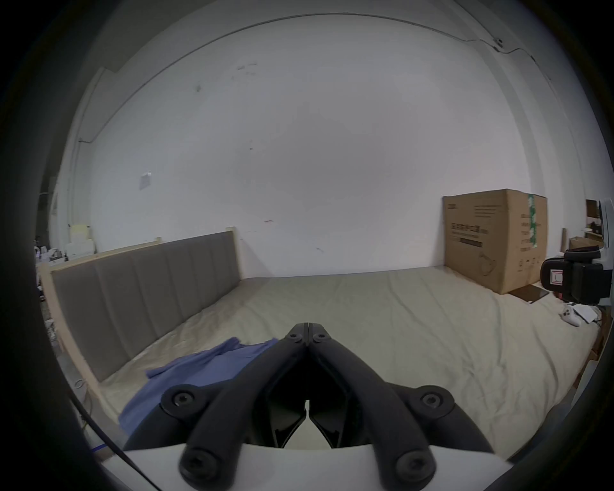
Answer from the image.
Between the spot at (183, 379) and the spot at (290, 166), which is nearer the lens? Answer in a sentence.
Of the spot at (183, 379) and the spot at (290, 166), the one nearer the lens is the spot at (183, 379).
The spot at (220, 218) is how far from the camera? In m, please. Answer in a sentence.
The spot at (220, 218) has a depth from the camera of 1.246 m.
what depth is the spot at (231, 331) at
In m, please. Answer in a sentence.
The distance from the camera to the spot at (231, 331) is 0.580 m.
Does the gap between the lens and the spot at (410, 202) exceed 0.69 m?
Yep.
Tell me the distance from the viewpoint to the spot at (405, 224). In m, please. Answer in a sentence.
Looking through the camera, the spot at (405, 224) is about 1.100 m away.
